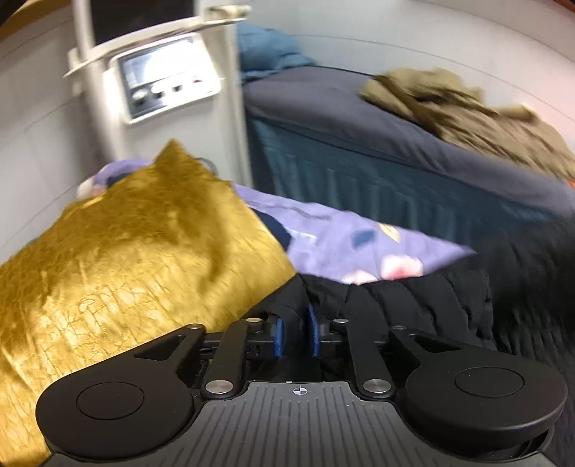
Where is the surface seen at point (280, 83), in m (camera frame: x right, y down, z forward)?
(-0.046, -0.701, 1.016)

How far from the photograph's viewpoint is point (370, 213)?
0.962 m

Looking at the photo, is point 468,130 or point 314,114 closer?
point 468,130

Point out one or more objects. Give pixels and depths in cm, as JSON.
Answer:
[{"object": "mustard-gold crackle-patterned cushion", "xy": [125, 259], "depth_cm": 21.8}, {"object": "navy mattress", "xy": [341, 122], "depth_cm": 80.2}, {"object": "olive garment", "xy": [467, 111], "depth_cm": 61.2}]

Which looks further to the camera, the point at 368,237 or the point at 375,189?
the point at 375,189

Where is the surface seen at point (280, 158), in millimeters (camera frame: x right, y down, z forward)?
(-44, -363, 1076)

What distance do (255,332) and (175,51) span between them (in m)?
0.727

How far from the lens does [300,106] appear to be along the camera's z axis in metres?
0.860

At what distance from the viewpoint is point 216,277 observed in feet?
0.754

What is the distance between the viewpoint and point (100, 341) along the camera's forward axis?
7.04 inches

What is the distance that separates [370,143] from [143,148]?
0.661m

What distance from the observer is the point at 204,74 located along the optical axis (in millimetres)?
580

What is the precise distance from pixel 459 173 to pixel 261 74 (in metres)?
0.940

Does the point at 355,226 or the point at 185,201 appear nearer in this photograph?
the point at 185,201

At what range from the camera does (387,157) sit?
2.560 feet

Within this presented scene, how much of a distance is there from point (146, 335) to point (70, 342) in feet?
0.263

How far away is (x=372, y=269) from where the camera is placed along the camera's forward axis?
345mm

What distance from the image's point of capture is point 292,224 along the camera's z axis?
40.4 cm
